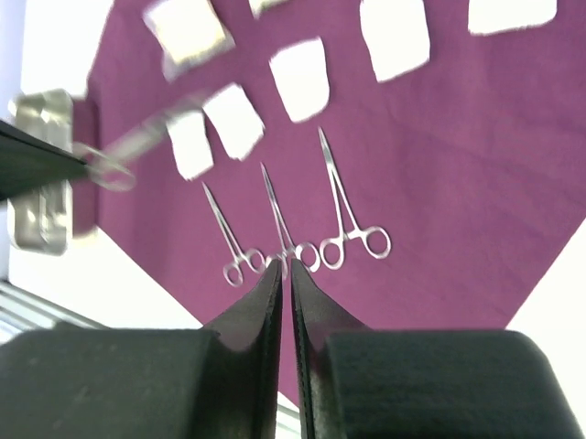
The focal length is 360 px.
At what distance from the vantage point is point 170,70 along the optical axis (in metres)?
0.43

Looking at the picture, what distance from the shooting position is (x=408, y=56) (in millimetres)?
309

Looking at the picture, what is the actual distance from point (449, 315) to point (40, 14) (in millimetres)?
743

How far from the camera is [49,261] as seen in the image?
1.911ft

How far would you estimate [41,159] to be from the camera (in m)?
0.27

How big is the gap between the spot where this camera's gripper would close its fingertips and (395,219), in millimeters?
205

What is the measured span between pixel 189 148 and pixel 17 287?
474 millimetres

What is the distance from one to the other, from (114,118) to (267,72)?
0.25 metres

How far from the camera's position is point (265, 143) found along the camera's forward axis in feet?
1.27

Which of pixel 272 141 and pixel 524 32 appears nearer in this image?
pixel 524 32

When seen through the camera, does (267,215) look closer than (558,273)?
No

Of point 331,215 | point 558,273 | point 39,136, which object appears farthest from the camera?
point 39,136

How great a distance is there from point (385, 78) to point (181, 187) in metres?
0.27

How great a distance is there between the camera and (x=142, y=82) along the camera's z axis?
1.542 feet

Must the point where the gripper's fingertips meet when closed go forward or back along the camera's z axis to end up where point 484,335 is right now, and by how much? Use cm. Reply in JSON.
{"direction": "back", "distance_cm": 11.5}

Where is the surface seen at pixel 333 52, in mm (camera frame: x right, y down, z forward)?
(44, -164, 349)

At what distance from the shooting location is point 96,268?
526 mm

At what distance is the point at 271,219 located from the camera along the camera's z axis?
0.39 metres

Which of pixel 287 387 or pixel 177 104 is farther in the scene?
pixel 177 104

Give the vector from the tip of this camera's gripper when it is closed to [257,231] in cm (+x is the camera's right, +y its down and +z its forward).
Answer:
(-3.3, -0.5, 24.6)

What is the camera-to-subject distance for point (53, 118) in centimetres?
56.5

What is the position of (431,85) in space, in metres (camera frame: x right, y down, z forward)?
(0.126, -0.116, 0.309)

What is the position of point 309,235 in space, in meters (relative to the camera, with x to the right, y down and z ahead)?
(0.021, 0.018, 0.367)

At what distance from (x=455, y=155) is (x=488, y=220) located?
0.06 meters

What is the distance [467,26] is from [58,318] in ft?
2.23

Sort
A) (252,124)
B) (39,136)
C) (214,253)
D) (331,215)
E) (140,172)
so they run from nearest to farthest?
(331,215) → (252,124) → (214,253) → (140,172) → (39,136)

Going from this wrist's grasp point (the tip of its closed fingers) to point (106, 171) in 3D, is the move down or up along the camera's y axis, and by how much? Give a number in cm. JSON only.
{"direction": "up", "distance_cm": 6.0}
